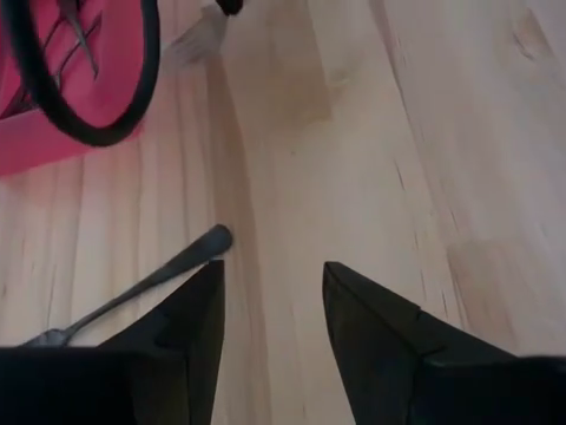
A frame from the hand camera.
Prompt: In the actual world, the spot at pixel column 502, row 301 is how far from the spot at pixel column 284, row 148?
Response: I'd say 0.159 m.

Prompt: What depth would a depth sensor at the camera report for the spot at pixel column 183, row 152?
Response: Roughly 0.289 m from the viewpoint.

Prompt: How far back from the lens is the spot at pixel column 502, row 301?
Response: Somewhere near 0.209 m.

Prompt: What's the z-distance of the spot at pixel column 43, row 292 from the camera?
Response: It's 0.275 m away.

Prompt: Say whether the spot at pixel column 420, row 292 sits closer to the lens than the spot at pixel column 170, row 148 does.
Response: Yes

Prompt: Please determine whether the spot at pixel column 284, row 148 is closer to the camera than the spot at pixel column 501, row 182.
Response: No

